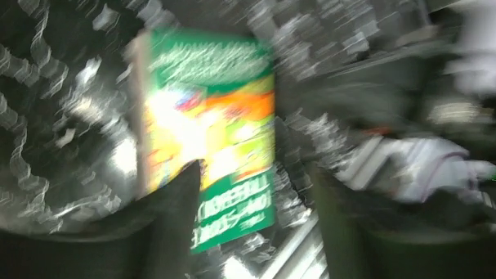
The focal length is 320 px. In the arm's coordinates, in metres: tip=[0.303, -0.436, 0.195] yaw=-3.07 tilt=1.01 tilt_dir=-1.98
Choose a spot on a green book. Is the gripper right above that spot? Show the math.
Green book: at (206, 85)
Going straight down, the gripper lands at: (158, 145)
Gap right in the picture ≈ 0.041 m
Gap up in the picture ≈ 0.051 m
Picture right, in the arm's axes = (cos(yaw), sin(yaw)) = (cos(-3.07), sin(-3.07)) = (-0.997, -0.072)
Picture up, in the arm's axes = (-sin(yaw), cos(yaw)) = (0.072, -0.997)
Move = gap right × picture right + gap up × picture up = 0.041 × (-0.997, -0.072) + 0.051 × (0.072, -0.997) = (-0.037, -0.054) m
New position = tip + move = (0.303, -0.436) + (-0.037, -0.054) = (0.266, -0.490) m
Length of the move = √((-0.037)² + (-0.054)²) = 0.065 m
Lined up (within 0.02 m)? 0.065 ≥ 0.02, so no
